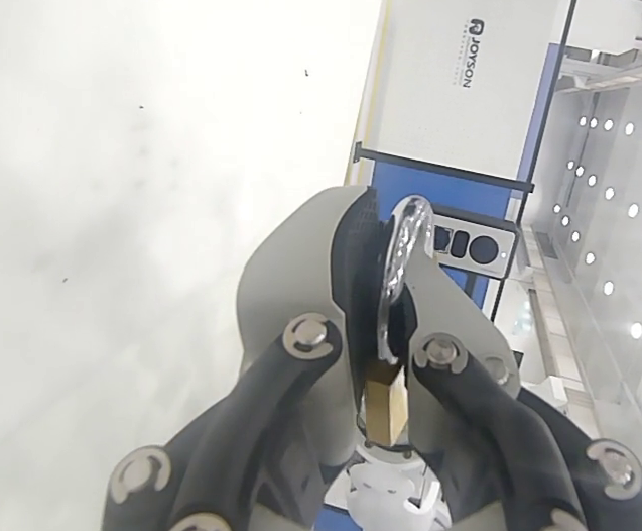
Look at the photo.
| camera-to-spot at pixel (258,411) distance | 3.2 inches |
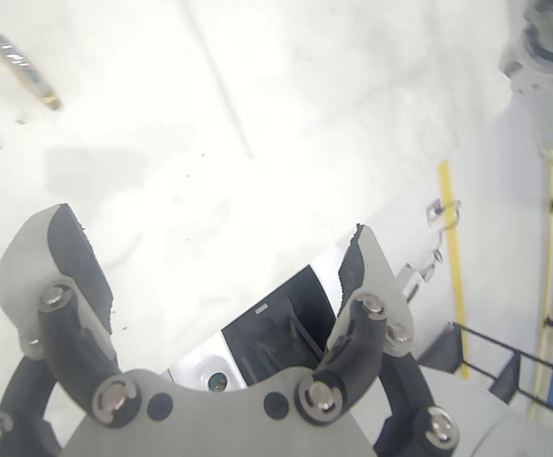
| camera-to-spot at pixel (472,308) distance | 94.7 inches |
